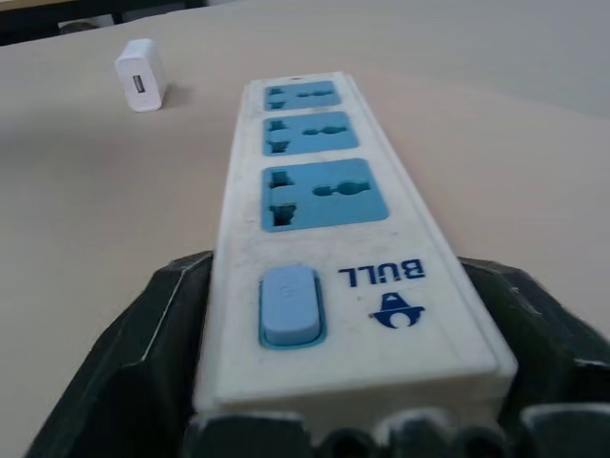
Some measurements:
So how far away from us is the spot at pixel (410,298) in this picture? [centimetres] Leave out the unit. Answer: 7.3
What is the distance between the camera and the strip at (324,230)? [centimetres] Leave out the unit. Answer: 9.0
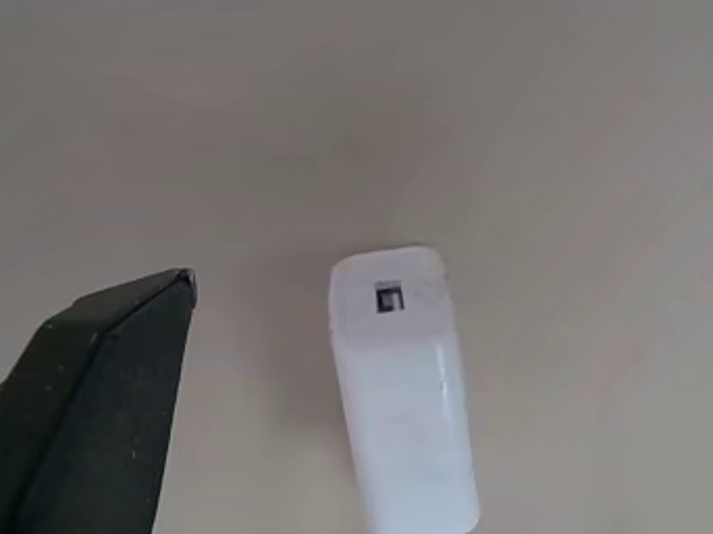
So how far away from us is the spot at pixel (94,447) in this picture? [centimetres] Leave out the unit. Answer: 7.1
What is the distance between the camera and the white charger at (406,393)? [centimetres] Leave out the unit. Answer: 14.1
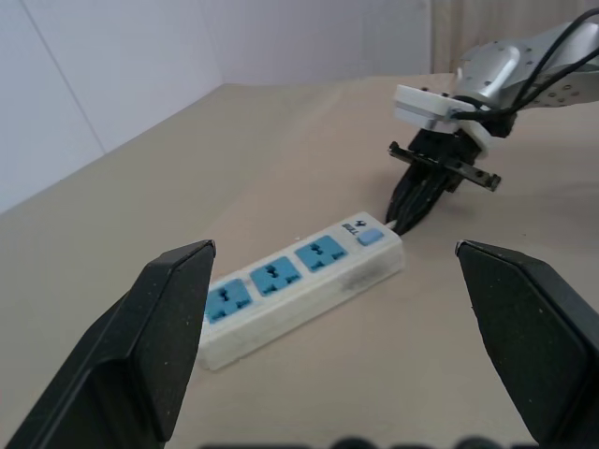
So how far away from us is the strip at (299,291) in this picture? [centimetres] Leave out the unit. Answer: 26.7
What is the distance between the camera and the spot at pixel (480,234)? [centimetres] Leave out the unit. Answer: 32.2
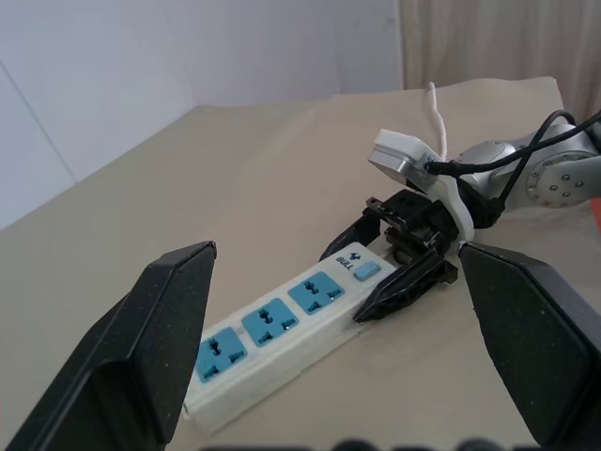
So how far away from us is the spot at pixel (214,354) in this picture? [centimetres] Leave out the unit. Answer: 26.2
What is the distance between the camera and the spot at pixel (542,282)? [centimetres] Leave out the unit. Answer: 7.1
